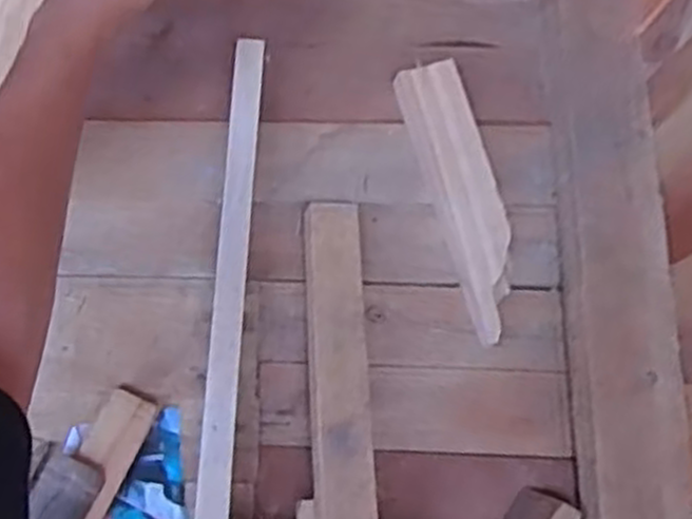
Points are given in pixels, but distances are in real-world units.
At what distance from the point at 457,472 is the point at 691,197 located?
0.338m

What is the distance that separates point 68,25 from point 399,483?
0.559 m

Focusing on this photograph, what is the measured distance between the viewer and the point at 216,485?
2.494 feet

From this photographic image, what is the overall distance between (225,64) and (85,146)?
191mm

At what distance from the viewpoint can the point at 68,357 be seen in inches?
33.00

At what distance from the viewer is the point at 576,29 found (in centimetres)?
101.8

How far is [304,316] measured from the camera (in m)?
0.889

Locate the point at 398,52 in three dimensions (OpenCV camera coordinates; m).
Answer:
(0.047, -0.227, 0.996)

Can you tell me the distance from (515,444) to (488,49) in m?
0.435

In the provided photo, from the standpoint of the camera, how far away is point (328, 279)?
0.851 m

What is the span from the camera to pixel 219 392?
2.612 ft

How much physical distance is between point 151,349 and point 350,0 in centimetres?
46.1

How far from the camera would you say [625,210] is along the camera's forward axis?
3.041ft

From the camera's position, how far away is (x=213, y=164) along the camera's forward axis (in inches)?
36.00

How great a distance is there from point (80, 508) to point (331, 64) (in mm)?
556

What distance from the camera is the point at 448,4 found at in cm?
103.1

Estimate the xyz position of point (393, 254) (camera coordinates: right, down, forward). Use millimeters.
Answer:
(43, -3, 927)

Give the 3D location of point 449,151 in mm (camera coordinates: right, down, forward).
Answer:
(98, -110, 937)
